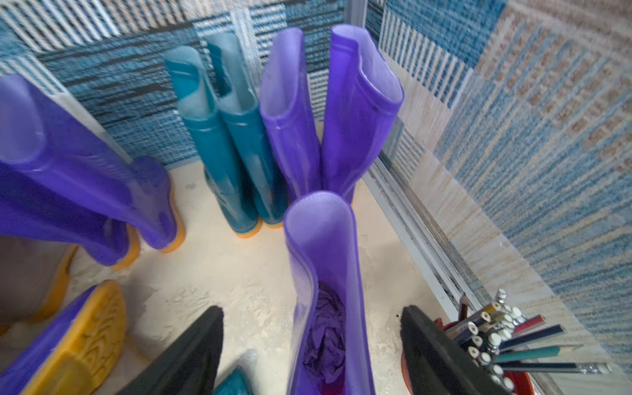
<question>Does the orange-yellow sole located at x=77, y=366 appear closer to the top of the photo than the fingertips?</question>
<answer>No.</answer>
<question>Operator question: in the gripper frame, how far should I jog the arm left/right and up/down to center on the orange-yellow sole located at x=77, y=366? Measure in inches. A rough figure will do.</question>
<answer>10 inches to the left / 7 inches down.</answer>
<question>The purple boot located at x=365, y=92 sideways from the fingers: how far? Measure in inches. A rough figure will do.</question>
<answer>2 inches to the right.</answer>
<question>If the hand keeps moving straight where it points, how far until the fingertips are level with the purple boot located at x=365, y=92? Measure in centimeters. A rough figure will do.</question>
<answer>20 centimeters.</answer>
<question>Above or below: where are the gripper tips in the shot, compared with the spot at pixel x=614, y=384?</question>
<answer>Above.</answer>
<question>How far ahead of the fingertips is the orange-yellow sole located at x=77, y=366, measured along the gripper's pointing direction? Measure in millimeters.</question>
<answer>72 millimeters.</answer>
